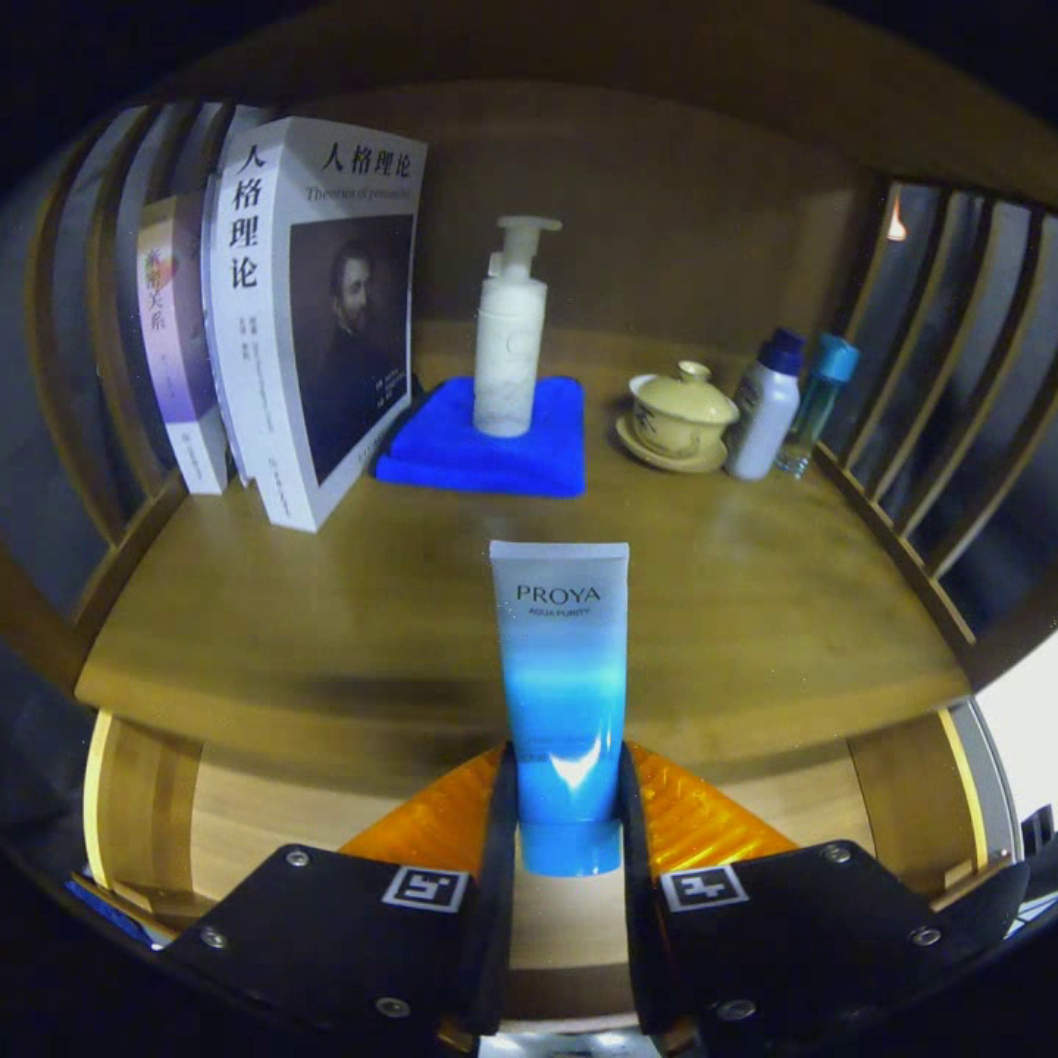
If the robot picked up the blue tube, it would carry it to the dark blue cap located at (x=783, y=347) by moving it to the right in the frame.
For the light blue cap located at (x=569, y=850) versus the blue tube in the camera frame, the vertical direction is down.
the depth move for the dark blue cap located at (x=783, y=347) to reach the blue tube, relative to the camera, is closer
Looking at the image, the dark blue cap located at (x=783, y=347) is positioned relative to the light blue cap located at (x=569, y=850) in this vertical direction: up.
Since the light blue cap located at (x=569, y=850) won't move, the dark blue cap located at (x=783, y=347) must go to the left in the image to meet it.
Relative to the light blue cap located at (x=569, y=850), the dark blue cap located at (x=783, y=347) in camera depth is farther.
